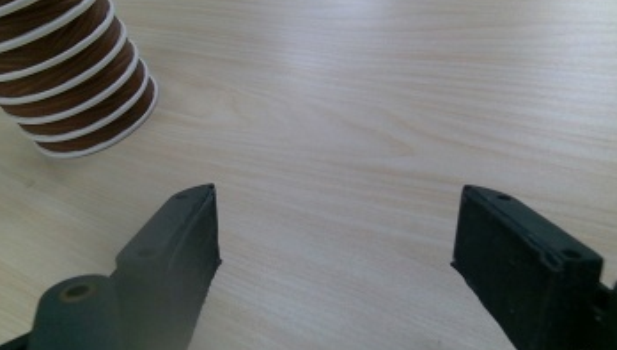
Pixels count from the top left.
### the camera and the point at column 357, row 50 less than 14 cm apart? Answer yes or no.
No

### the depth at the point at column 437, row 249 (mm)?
161 mm

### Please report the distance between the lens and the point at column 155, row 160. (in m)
0.224 m

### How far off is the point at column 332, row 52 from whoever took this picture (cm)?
26.7 cm

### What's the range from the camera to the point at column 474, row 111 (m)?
0.210 m

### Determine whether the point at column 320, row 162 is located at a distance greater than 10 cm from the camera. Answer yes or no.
Yes

